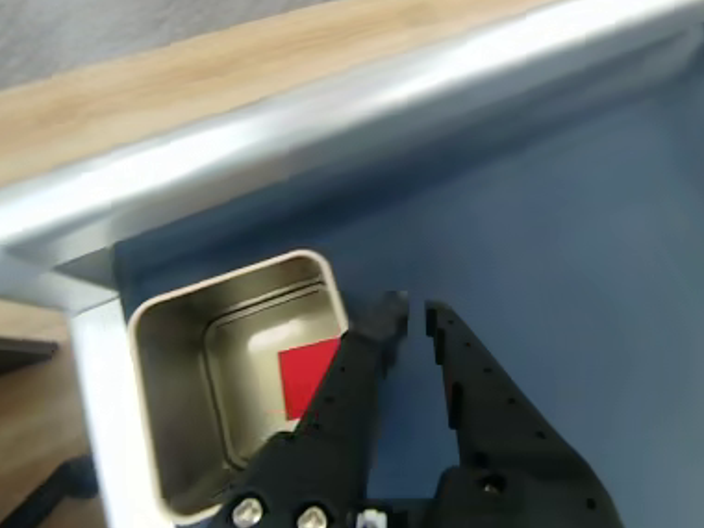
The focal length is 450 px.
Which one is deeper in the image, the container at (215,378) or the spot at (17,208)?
container at (215,378)

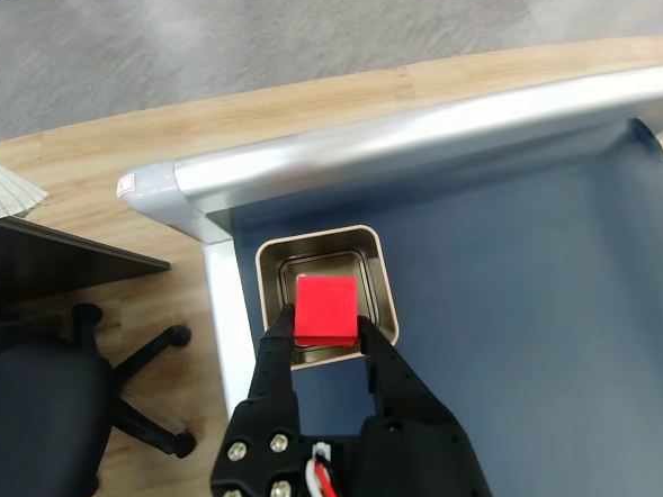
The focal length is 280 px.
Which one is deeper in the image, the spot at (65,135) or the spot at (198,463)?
spot at (65,135)

